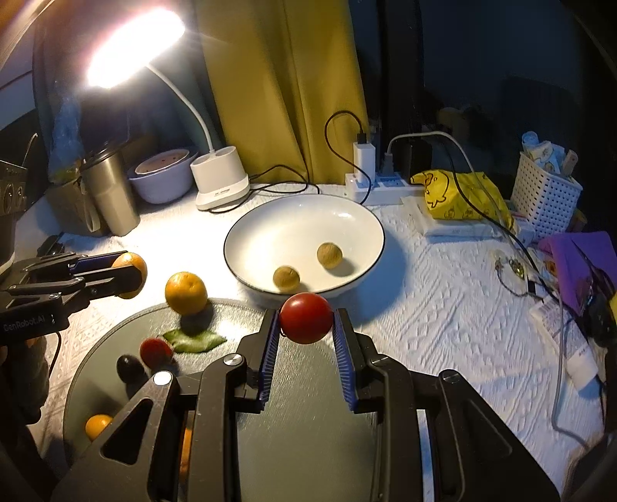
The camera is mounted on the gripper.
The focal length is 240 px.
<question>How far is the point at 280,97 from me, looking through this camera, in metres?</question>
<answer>about 0.308 m</answer>
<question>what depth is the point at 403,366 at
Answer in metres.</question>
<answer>about 0.072 m</answer>
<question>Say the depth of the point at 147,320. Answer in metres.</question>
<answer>about 0.212 m</answer>
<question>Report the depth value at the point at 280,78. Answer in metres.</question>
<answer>about 0.295 m</answer>
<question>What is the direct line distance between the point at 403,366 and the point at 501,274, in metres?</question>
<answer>about 0.246 m</answer>
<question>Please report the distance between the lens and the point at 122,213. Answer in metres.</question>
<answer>about 0.328 m</answer>
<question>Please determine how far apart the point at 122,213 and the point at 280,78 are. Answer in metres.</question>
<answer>about 0.351 m</answer>
